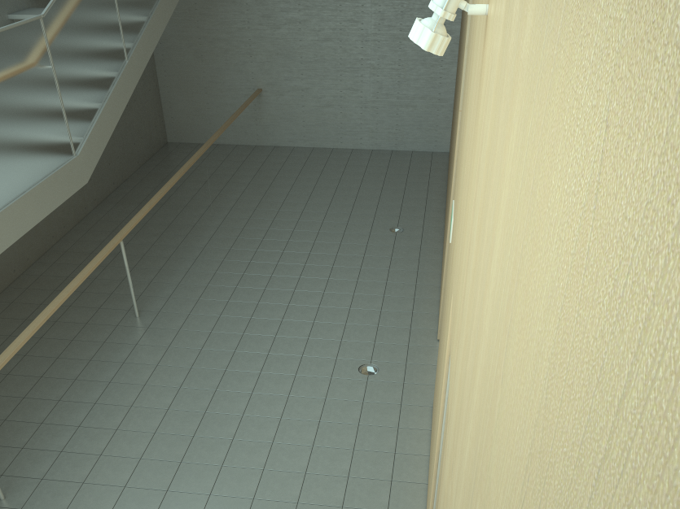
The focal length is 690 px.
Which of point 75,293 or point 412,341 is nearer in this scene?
point 412,341

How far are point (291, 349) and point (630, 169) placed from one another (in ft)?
20.7

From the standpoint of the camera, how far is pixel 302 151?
39.7 feet

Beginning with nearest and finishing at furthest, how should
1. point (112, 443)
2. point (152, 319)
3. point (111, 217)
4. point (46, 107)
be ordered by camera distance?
point (112, 443) < point (46, 107) < point (152, 319) < point (111, 217)

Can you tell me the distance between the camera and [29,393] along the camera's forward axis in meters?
5.93

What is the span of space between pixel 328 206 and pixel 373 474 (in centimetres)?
543

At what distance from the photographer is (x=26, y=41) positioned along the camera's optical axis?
18.5ft

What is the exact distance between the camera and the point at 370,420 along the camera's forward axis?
18.1 feet

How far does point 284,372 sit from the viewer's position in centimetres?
619

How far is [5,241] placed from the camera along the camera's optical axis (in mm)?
5165

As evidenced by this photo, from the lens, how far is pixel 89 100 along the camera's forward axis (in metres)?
6.59

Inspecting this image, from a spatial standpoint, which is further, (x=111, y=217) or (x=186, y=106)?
(x=186, y=106)

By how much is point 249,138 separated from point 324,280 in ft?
16.9

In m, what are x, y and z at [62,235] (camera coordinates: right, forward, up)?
(-3.45, 9.02, 0.21)

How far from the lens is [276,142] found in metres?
12.4

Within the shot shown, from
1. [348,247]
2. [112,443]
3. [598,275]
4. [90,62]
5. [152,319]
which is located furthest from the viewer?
[348,247]

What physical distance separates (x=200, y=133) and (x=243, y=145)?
0.74m

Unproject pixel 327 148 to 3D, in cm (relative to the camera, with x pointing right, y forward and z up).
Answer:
(-20, 1225, 165)

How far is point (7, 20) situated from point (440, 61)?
5.99 m

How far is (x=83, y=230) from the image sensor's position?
9206mm

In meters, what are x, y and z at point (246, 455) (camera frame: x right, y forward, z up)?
(-0.72, 5.14, -1.51)

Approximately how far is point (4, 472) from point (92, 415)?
852 mm
